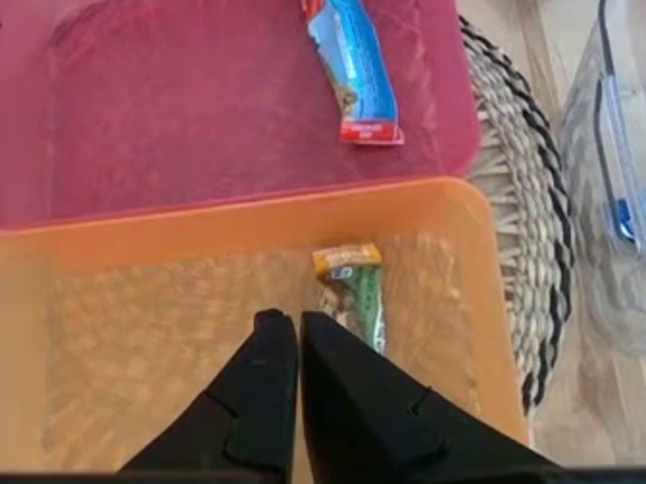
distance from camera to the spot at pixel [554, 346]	332 millimetres
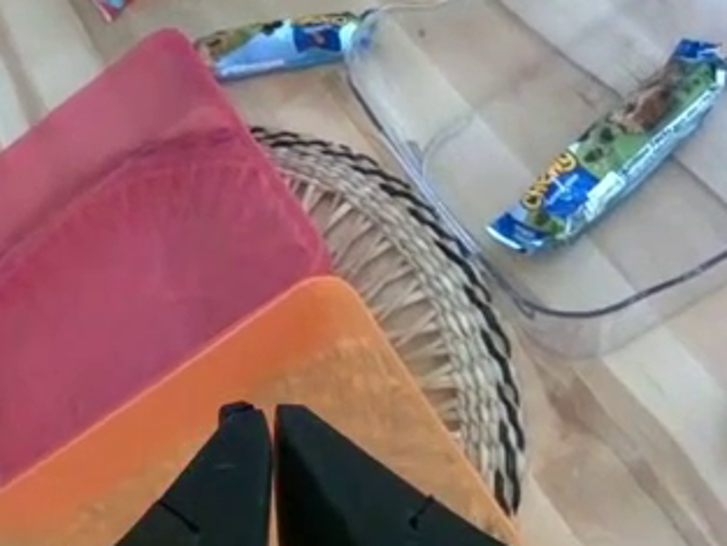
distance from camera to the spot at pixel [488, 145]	430 millimetres
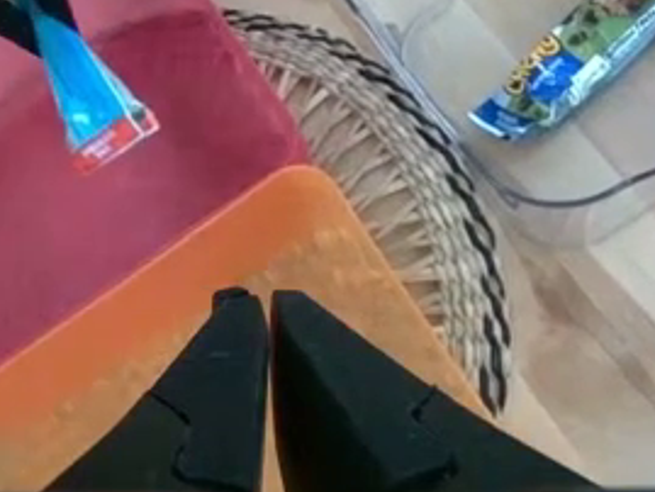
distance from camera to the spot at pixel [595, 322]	370 millimetres
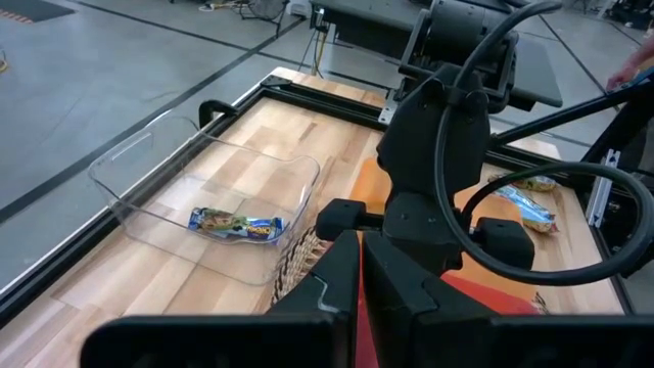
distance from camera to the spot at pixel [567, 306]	472 millimetres
